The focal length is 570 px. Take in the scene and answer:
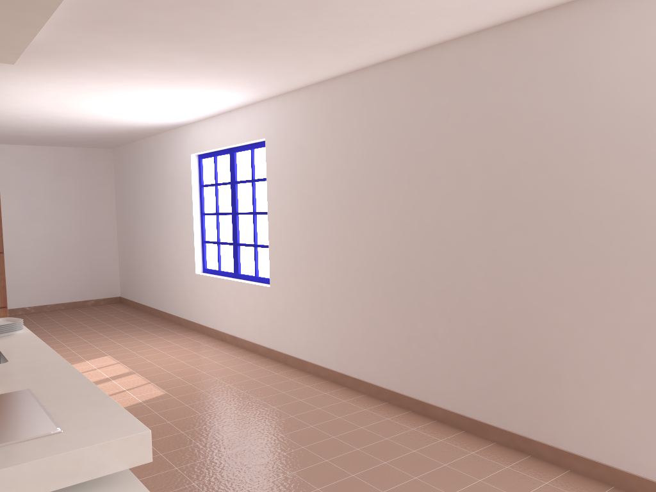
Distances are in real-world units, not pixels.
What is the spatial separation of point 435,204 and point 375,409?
1547mm

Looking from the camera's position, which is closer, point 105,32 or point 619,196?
point 619,196

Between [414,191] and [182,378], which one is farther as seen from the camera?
[182,378]

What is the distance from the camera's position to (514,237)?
3.31m

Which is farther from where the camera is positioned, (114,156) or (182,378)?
(114,156)

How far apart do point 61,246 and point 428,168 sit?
6.89 meters

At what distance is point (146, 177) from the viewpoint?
26.3ft

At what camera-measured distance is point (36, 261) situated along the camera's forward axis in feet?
28.0

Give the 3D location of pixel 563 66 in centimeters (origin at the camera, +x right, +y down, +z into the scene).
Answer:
(125, -95, 301)

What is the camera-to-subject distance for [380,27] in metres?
3.29

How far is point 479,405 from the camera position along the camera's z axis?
3.59m

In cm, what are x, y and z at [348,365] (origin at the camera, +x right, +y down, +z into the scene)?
(16, 97, 463)

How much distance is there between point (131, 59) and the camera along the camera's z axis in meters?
3.83

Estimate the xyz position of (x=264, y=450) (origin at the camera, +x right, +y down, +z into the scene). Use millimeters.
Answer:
(-388, 1246, 3457)

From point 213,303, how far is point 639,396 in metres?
4.71

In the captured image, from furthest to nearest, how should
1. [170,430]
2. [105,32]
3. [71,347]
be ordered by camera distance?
1. [71,347]
2. [170,430]
3. [105,32]

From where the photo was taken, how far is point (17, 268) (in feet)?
27.5

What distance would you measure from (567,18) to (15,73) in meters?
3.71

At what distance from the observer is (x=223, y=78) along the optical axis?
14.6 feet

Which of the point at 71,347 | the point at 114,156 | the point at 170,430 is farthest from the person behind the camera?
the point at 114,156

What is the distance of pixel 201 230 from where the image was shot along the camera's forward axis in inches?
272

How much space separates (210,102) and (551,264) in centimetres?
362

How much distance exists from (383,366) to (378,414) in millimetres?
404
